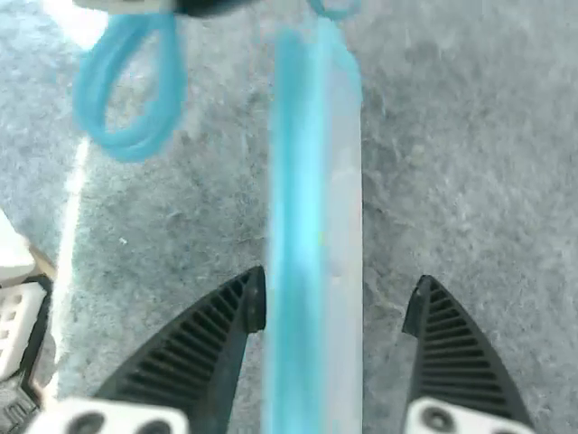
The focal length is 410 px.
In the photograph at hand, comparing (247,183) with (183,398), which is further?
(247,183)

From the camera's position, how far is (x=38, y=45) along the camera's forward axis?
257 mm

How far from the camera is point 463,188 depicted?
0.889 feet

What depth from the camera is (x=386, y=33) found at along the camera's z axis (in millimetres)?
278

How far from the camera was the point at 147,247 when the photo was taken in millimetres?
252

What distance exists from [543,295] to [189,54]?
0.915 ft

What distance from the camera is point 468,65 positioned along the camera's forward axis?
0.281 metres

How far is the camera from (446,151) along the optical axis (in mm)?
273

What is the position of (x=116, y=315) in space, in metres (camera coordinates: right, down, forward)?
(-0.110, 0.059, 0.247)

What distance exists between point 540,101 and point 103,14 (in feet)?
0.977

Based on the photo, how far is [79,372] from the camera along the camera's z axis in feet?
0.795

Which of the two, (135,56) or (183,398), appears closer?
(183,398)

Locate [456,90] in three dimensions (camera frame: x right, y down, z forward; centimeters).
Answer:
(10.8, -8.6, 27.9)

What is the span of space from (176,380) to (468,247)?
22.8 centimetres

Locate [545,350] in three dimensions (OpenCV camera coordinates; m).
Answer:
(0.160, 0.086, 0.265)

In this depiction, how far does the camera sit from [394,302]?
0.260m

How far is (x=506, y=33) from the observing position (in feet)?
0.939

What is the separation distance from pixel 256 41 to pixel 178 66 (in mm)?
54

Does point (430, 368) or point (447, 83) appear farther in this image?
point (447, 83)

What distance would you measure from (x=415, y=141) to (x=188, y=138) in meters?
0.149

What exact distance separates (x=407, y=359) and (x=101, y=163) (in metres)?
0.227
